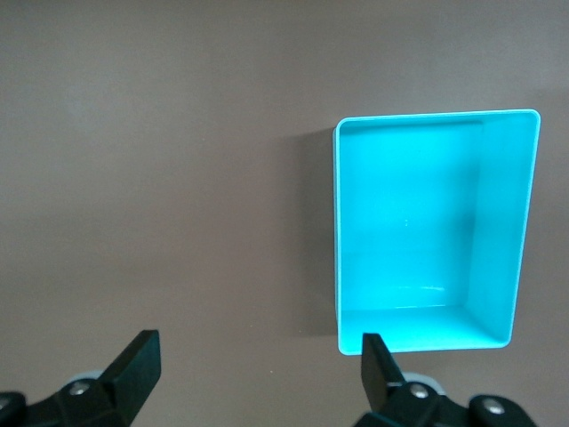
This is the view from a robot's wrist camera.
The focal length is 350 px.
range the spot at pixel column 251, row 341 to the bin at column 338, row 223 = 11 in
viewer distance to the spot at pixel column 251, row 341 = 23 in
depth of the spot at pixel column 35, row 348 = 23 in
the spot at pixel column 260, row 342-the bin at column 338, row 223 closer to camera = the bin at column 338, row 223
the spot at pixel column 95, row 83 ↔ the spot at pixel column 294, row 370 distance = 22 in
